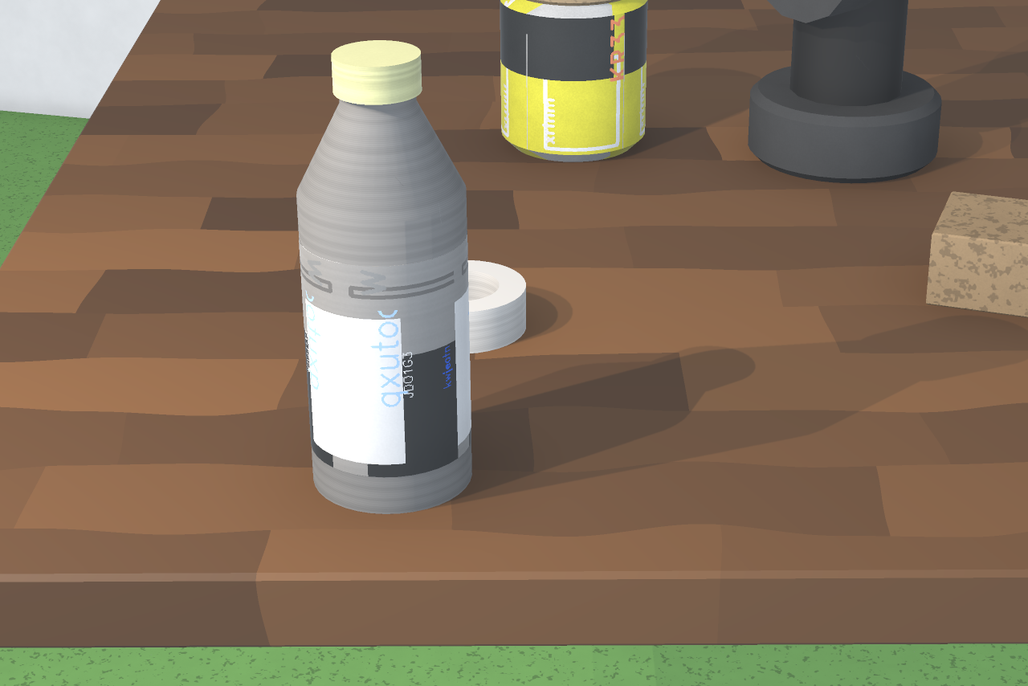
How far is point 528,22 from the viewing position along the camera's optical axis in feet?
3.292

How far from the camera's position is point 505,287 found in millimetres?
842

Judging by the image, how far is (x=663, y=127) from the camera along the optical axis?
1.080 m

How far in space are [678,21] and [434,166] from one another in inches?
24.39

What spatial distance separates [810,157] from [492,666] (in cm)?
116.5

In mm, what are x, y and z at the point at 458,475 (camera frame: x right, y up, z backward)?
(-20, -48, -720)

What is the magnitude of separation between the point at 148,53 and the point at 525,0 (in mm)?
305

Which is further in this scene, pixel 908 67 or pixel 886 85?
pixel 908 67

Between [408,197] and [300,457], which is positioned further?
[300,457]

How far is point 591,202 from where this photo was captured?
3.222ft

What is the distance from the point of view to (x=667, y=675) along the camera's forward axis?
6.724 feet

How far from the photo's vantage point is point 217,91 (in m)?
1.143

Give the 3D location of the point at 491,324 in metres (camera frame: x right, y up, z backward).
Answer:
(-0.009, 0.008, -0.826)

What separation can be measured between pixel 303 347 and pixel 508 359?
8.7 cm

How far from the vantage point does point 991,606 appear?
2.226ft

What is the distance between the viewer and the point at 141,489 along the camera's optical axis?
729mm

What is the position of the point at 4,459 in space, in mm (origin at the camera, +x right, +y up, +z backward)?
(-191, -44, -750)

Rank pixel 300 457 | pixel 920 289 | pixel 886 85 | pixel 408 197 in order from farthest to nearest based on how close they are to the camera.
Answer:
pixel 886 85
pixel 920 289
pixel 300 457
pixel 408 197

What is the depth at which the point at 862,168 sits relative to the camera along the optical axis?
3.263 feet

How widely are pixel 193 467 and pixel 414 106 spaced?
168 millimetres

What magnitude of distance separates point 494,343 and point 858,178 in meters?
0.258

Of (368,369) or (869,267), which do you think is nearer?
(368,369)

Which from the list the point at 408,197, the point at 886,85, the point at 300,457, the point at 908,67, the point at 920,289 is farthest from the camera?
the point at 908,67
